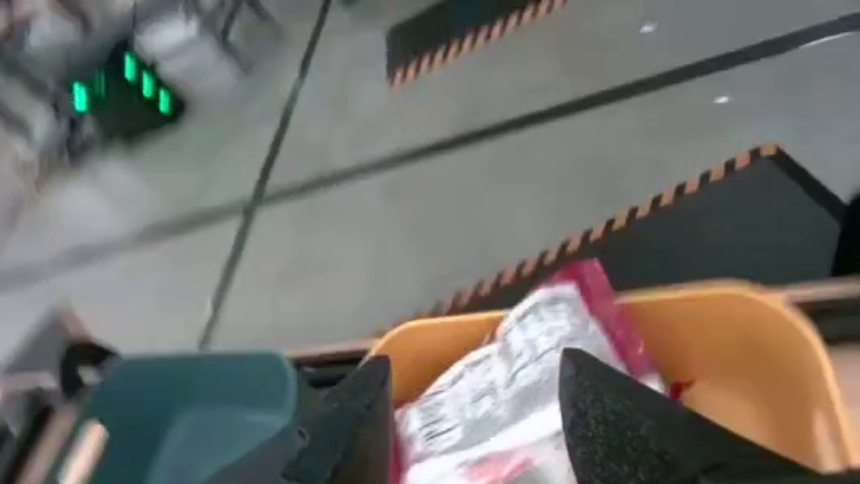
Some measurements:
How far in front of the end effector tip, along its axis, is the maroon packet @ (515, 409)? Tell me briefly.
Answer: 8.3 cm in the pointing direction.
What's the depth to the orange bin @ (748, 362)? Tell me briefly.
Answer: Estimated at 25.3 cm.
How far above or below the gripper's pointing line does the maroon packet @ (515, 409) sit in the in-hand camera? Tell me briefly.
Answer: It's 6.3 cm down.
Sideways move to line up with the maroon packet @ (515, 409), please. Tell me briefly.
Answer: Best guess: 2.6 cm right.
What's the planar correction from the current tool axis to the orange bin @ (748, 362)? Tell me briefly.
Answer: The gripper should go 14.8 cm right and 6.7 cm down.
